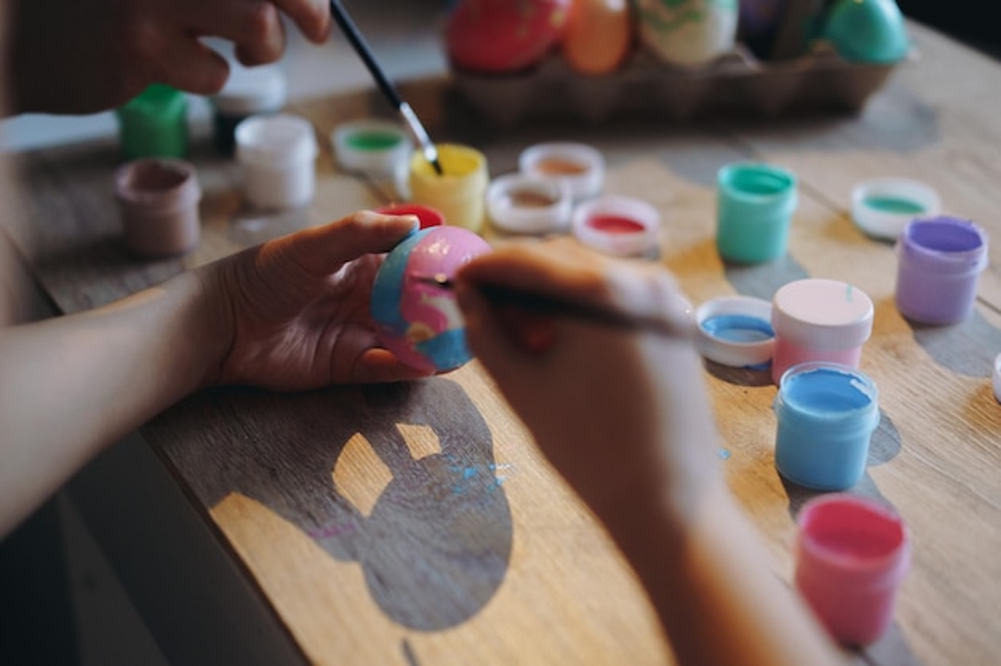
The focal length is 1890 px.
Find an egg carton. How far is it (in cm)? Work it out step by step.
Position in the image: (677, 88)
Opposite edges: (462, 95), (913, 56)
Span in the image = sqrt((913 - 462)**2 + (95 - 56)**2) = 453 px
Real span ~ 23.2 cm
Depth = focal length * real span / span in the image = 1890 * 23.2 / 453 = 96.8 cm
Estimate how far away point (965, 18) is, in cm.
122.9
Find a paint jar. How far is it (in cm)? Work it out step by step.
Position in the image: (851, 564)
Opposite edges: (843, 494), (861, 644)
Span in the image = sqrt((861 - 843)**2 + (644 - 494)**2) = 151 px
Real span ~ 5.1 cm
Depth = focal length * real span / span in the image = 1890 * 5.1 / 151 = 63.8 cm
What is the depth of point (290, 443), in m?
0.729
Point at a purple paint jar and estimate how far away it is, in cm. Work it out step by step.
Position in the image: (939, 269)
Opposite edges: (926, 323), (952, 218)
Span in the image = sqrt((952 - 926)**2 + (323 - 218)**2) = 108 px
Real span ~ 4.6 cm
Depth = focal length * real span / span in the image = 1890 * 4.6 / 108 = 80.5 cm
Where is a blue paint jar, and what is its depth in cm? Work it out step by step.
Position in the image: (824, 425)
Opposite edges: (819, 489), (830, 363)
Span in the image = sqrt((830 - 819)**2 + (489 - 363)**2) = 126 px
Real span ~ 4.7 cm
Depth = focal length * real span / span in the image = 1890 * 4.7 / 126 = 70.5 cm
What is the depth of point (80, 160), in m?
0.943
